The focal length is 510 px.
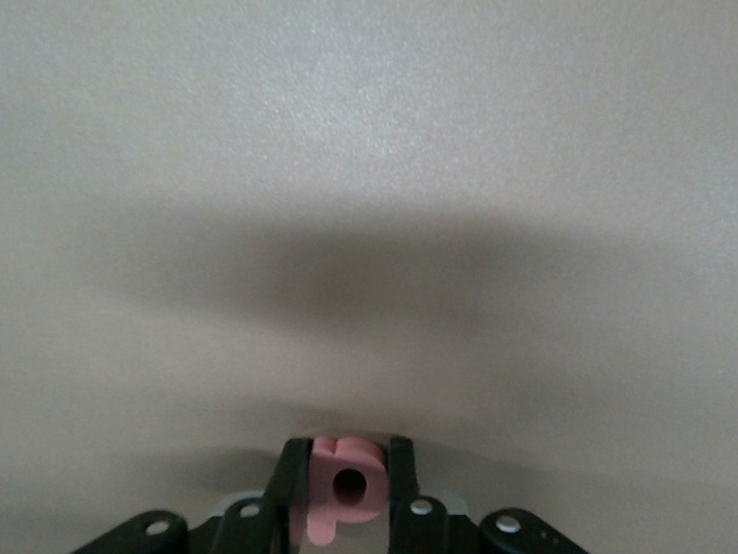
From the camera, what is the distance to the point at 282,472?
0.139 m

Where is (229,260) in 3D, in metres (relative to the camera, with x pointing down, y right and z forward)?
(-0.005, -0.040, 0.147)

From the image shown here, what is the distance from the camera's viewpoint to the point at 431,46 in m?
0.136

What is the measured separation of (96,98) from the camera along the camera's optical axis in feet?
0.459

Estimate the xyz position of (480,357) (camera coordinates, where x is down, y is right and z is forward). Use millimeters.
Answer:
(24, 33, 151)

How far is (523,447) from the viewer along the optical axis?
0.513ft

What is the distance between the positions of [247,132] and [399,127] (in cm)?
4.2

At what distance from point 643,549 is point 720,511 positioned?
0.027m

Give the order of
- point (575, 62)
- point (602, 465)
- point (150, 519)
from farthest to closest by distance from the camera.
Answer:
1. point (602, 465)
2. point (575, 62)
3. point (150, 519)

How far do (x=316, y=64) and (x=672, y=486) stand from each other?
16.8 cm

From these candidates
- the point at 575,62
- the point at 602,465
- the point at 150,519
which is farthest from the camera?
the point at 602,465

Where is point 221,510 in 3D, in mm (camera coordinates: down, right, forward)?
(70, -44, 151)

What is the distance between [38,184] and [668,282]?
18.4 centimetres

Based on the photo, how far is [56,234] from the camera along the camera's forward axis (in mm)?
147

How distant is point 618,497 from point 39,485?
0.604ft

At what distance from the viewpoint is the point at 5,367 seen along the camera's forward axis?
15.4cm

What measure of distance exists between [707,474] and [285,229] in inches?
5.99

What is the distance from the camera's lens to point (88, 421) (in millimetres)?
157

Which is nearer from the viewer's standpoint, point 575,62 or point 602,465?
point 575,62

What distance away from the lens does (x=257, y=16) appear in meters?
0.135

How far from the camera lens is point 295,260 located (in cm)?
14.7

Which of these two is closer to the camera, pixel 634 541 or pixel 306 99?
pixel 306 99
